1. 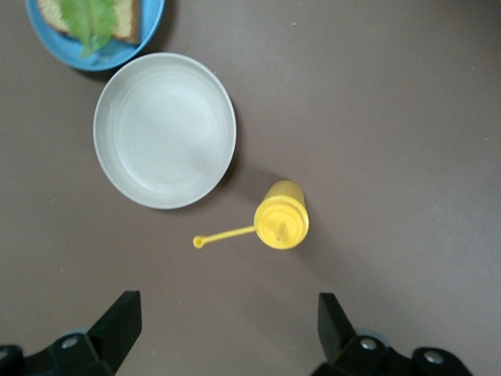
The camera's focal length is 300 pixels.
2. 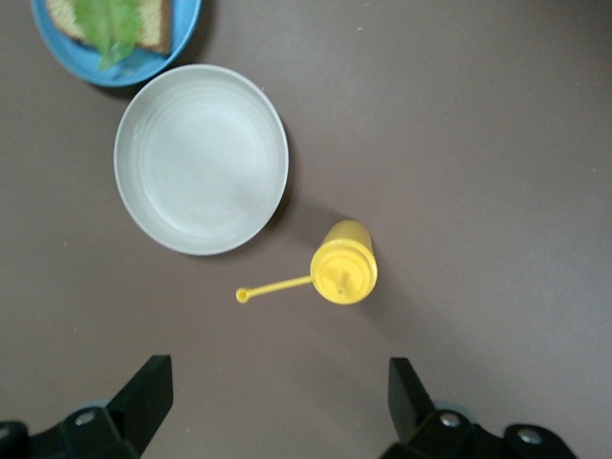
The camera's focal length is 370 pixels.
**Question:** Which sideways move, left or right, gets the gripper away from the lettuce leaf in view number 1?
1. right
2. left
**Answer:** 1

